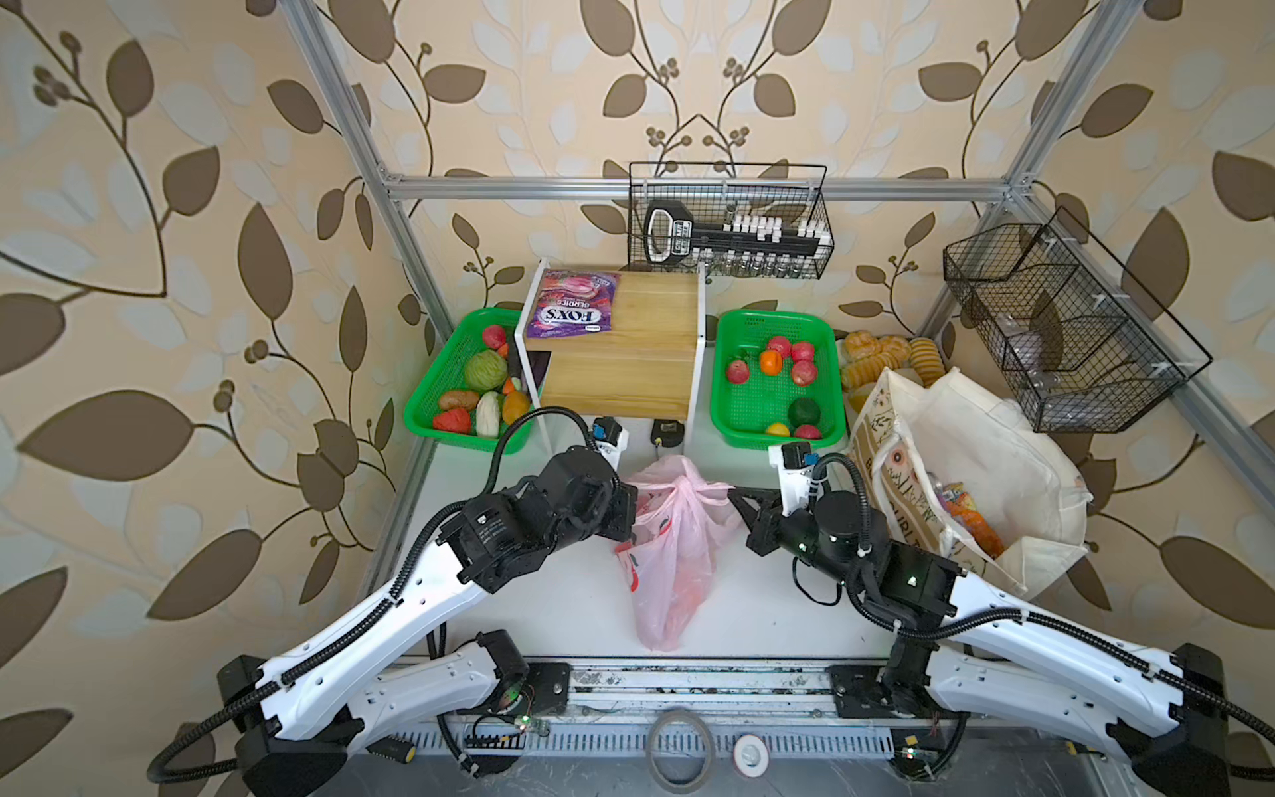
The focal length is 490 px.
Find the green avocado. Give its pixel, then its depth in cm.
(801, 412), 102.8 cm
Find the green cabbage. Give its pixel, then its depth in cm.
(485, 369), 105.8 cm
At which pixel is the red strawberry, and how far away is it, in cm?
(449, 420), 99.9 cm
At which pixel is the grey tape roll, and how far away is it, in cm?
(681, 747), 70.9 cm
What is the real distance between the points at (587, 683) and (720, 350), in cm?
68.6
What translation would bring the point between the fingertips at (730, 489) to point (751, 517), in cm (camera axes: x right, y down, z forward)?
2.4, 3.2, -3.0
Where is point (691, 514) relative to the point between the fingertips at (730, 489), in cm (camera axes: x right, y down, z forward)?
-5.9, 3.0, -2.5
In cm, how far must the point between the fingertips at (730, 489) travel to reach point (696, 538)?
8.4
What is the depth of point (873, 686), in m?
0.75
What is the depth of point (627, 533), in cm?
59.6
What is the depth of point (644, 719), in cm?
72.9
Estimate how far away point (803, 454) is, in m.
0.61
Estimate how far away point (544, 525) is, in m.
0.49
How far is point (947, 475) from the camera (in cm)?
86.9
